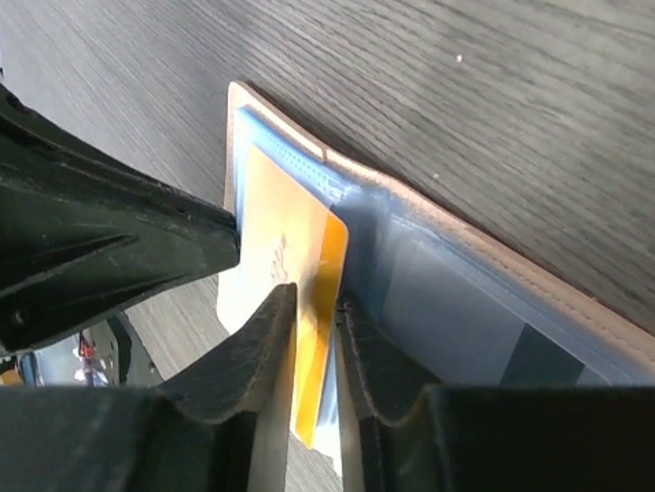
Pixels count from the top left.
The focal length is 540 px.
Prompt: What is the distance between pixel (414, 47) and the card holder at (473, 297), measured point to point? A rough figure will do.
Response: around 2 inches

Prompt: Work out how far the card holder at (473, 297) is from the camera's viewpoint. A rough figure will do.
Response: around 5 inches

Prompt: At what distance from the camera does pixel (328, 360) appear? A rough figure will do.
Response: around 6 inches

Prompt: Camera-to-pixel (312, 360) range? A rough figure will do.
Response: around 6 inches

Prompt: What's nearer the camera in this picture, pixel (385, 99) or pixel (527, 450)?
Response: pixel (527, 450)

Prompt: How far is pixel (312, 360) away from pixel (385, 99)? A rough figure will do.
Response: around 3 inches

